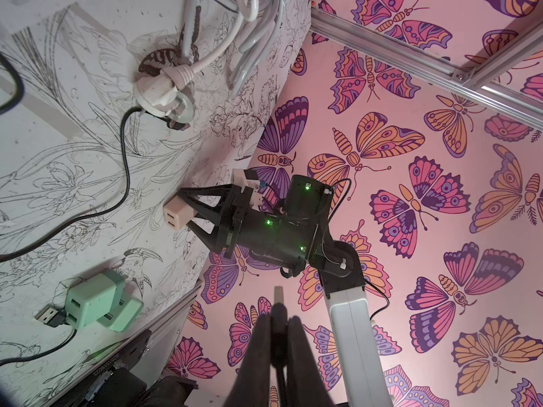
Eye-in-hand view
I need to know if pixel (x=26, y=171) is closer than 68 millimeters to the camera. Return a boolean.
False
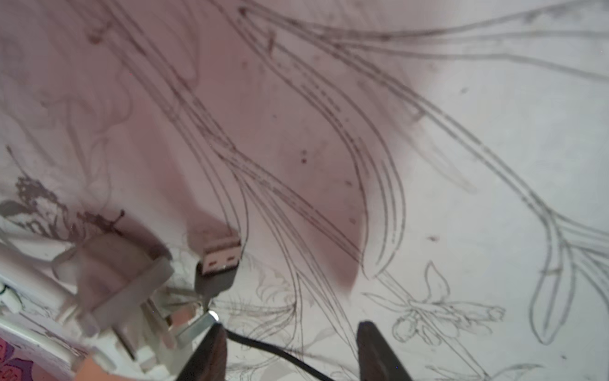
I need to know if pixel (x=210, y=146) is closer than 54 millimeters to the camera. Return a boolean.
False
